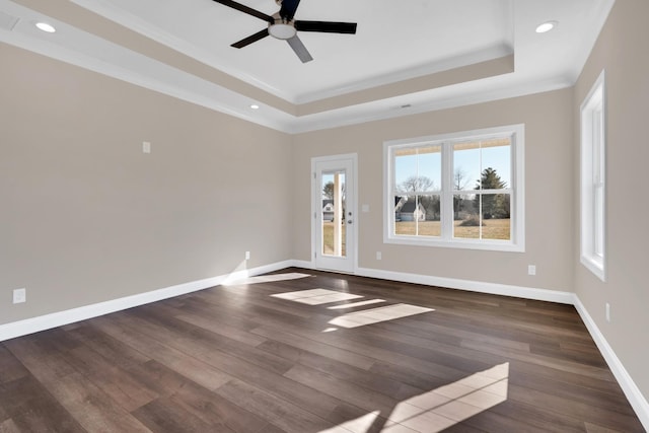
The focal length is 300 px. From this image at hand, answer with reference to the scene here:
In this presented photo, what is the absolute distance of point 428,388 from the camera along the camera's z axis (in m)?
1.95

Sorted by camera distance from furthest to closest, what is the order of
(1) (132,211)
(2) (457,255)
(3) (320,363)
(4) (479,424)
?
(2) (457,255) → (1) (132,211) → (3) (320,363) → (4) (479,424)

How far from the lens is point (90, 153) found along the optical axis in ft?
10.5

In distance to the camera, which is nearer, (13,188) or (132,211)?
(13,188)

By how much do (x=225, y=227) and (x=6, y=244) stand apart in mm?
2382

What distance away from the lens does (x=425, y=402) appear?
182cm

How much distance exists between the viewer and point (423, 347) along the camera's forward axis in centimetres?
253

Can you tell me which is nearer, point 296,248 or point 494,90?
point 494,90

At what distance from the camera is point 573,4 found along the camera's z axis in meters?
2.30

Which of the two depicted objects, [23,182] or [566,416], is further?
[23,182]

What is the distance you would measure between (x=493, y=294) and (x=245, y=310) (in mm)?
3258

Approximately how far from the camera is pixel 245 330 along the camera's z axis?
289cm

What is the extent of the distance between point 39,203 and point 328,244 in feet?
13.1

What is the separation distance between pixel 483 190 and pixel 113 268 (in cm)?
481

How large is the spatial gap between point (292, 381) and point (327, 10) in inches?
126

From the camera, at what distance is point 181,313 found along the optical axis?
3.33 m

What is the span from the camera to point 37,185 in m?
2.84

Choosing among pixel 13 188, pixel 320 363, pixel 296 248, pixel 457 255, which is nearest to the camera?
pixel 320 363

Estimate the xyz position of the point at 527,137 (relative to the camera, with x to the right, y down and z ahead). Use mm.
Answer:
(2617, -1018, 3820)

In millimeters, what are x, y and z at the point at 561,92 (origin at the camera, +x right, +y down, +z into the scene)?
(2900, -1515, 3635)

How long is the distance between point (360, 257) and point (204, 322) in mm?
2842

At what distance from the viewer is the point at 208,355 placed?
2.40 meters

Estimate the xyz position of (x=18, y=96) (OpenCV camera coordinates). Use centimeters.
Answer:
(-282, -110, 274)
